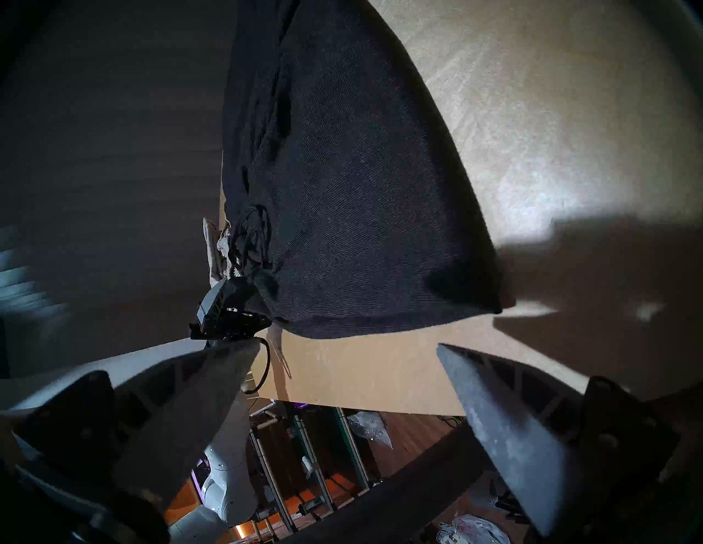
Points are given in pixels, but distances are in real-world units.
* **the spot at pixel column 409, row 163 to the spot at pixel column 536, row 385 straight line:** 11.7 centimetres
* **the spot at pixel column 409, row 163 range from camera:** 14.0 centimetres
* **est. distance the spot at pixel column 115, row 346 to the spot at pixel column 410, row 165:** 284.6 centimetres
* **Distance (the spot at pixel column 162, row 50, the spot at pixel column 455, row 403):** 118.7 centimetres
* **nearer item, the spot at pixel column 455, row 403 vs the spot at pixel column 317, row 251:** the spot at pixel column 455, row 403
